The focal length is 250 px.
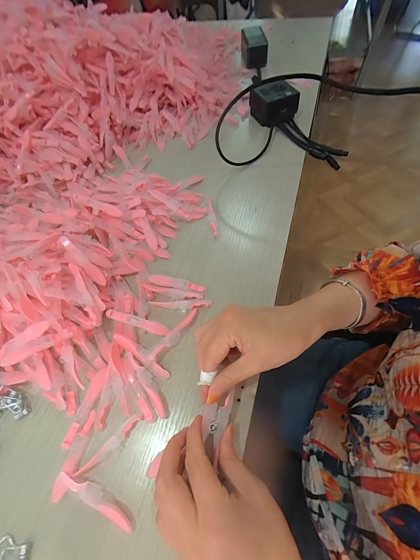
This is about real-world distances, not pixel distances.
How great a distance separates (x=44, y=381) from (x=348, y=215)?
4.789 ft

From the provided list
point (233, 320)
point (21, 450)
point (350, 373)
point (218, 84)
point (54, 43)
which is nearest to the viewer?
point (233, 320)

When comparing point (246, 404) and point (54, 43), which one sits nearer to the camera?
point (246, 404)

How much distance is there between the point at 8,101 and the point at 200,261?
494 millimetres

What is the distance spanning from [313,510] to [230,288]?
0.32m

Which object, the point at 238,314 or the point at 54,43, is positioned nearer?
the point at 238,314

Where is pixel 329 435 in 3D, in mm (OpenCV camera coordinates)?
(155, 202, 329)

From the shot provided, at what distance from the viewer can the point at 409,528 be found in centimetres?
18.7

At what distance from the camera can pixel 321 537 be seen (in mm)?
325

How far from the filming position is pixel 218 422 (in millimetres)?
239

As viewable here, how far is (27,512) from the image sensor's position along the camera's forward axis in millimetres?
235

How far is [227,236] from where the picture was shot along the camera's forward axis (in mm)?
379

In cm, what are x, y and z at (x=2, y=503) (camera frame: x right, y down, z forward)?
(-19.6, 21.1, 24.0)

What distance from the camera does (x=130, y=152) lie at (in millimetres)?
518

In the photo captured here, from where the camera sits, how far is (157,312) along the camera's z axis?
0.33 metres

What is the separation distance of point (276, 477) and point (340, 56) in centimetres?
265.9

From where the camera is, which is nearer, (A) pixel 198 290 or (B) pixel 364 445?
(B) pixel 364 445

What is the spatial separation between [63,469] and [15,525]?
0.192 ft

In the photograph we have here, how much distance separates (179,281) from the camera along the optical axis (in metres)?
0.34

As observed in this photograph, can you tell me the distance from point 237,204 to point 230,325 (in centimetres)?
25.0

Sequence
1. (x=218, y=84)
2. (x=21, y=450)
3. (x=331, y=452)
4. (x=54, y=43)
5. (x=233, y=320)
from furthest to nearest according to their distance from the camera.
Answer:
(x=218, y=84)
(x=54, y=43)
(x=331, y=452)
(x=21, y=450)
(x=233, y=320)

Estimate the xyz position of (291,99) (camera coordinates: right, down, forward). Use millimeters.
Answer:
(160, -353, 496)

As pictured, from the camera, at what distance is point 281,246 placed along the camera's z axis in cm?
36.2
